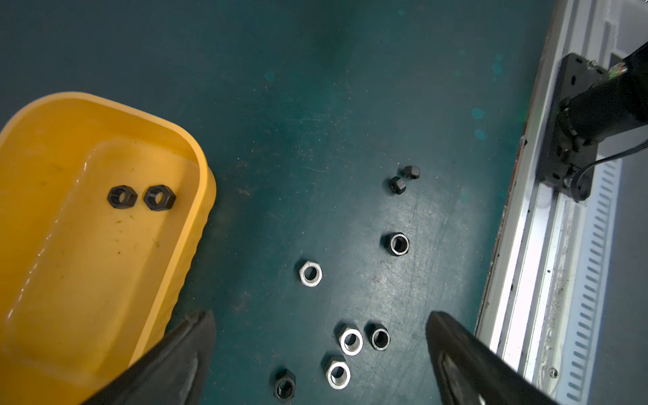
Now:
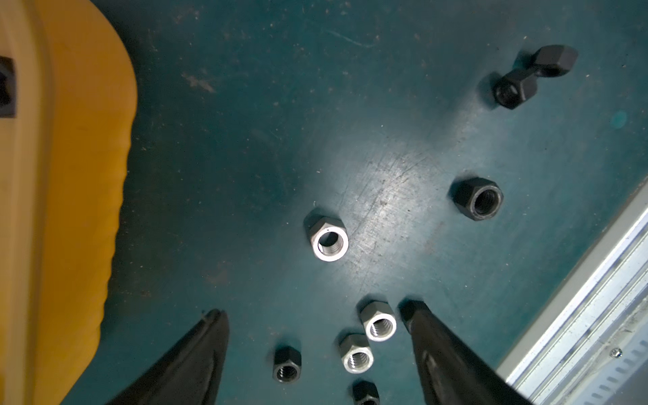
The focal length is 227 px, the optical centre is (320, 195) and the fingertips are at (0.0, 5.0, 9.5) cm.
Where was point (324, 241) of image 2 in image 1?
[308, 276]
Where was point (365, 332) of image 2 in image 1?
[340, 347]
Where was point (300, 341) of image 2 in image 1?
[294, 362]
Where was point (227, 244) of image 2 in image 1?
[249, 281]
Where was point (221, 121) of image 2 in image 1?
[252, 208]
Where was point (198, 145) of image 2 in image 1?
[239, 221]
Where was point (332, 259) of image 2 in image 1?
[313, 285]
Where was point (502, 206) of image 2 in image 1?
[410, 246]
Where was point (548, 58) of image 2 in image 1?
[408, 171]
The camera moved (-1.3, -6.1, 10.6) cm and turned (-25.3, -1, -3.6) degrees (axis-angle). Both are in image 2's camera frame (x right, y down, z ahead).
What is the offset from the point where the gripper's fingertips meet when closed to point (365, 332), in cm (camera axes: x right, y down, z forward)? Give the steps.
Same point in image 1: (340, 347)
Lens distortion: small
Corrected for the turn = (340, 347) rotated by (25.3, 1, 3.6) degrees = (335, 230)
Shift in y = 230 - 332 = -102 px
Pixels from centre = 230 - 195 = 35 px
Depth = (focal length * move down - pixels from centre * move ahead) / shift = (227 * (-6.1) - 35 * 10.6) / (-102) = (-1384.7 - 371) / (-102) = -1755.7 / (-102) = 17.2 cm
Right of the camera: about 3.4 cm
Down from the camera: about 9.7 cm
From the fingertips = (right, down, depth) - fingertips = (3.4, 9.7, 17.2) - (0.0, 5.0, 9.5) = (3.4, 4.7, 7.7) cm
If I closed now, would that point be between the fingertips? no
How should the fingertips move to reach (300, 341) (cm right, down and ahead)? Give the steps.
Same point in image 1: (294, 362)
Lens distortion: small
Corrected for the turn = (294, 362) rotated by (25.3, 1, 3.6) degrees = (297, 238)
Shift in y = 238 - 341 = -103 px
Pixels from centre = 238 - 195 = 43 px
Depth = (focal length * move down - pixels from centre * move ahead) / shift = (227 * (-6.1) - 43 * 10.6) / (-103) = (-1384.7 - 455.8) / (-103) = -1840.5 / (-103) = 17.9 cm
Right of the camera: about -1.5 cm
Down from the camera: about 10.8 cm
From the fingertips = (right, down, depth) - fingertips = (-1.5, 10.8, 17.9) - (0.0, 5.0, 9.5) = (-1.5, 5.8, 8.4) cm
If I closed now, would that point be between the fingertips? no
